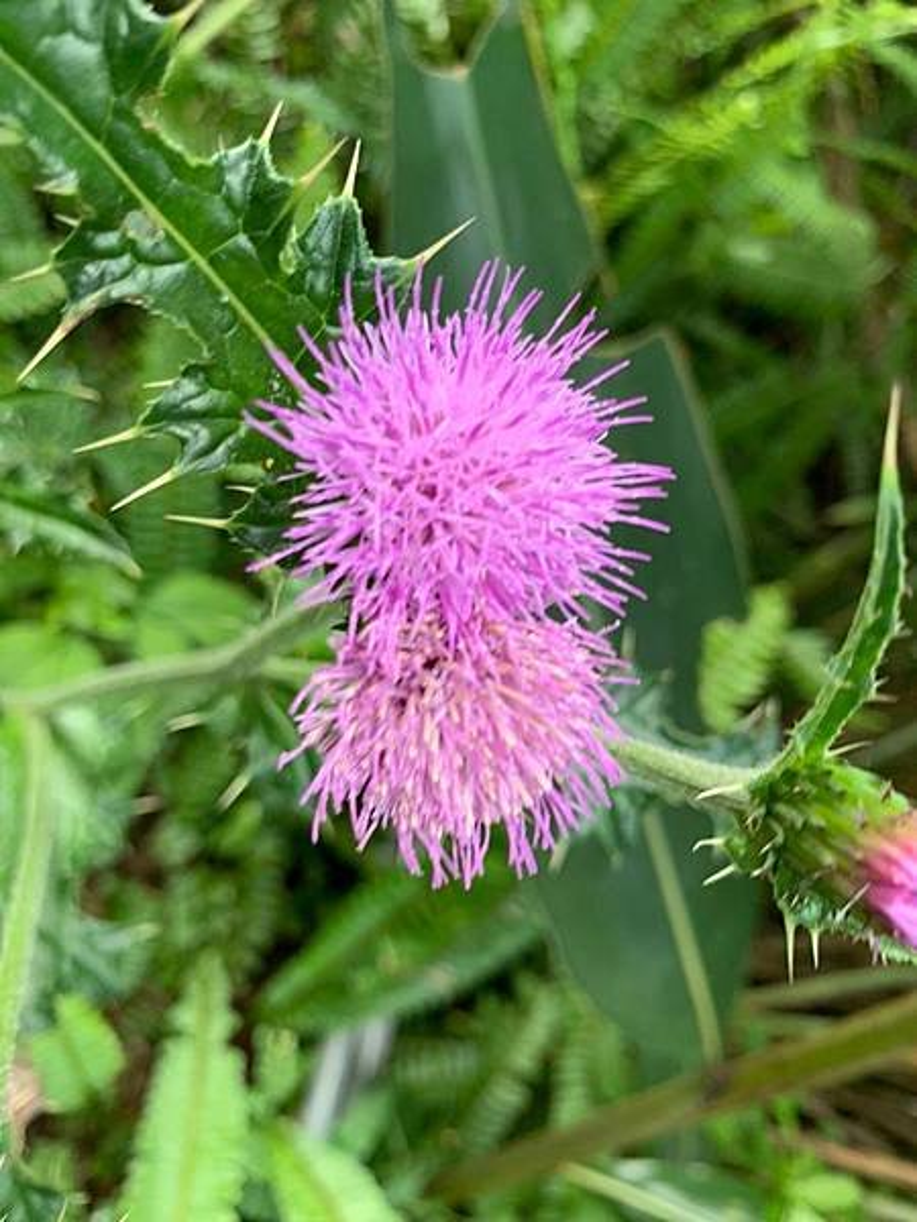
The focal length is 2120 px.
camera-to-small pink flower located at column 465, row 740 distance: 19.8 centimeters
depth reading for the fern frond located at column 192, row 1117: 26.9 centimeters
distance camera to the flower disc florets located at column 459, row 465: 19.5 centimeters
distance from camera to the spiny leaf located at column 867, row 624: 19.2 centimeters
true distance the fern frond located at column 192, row 1117 to the small pink flower located at column 465, row 740: 9.5 centimeters
depth to pixel column 217, row 825: 33.2 centimeters
the flower disc florets located at column 459, row 465–the spiny leaf located at column 867, row 624 distance: 4.0 centimeters
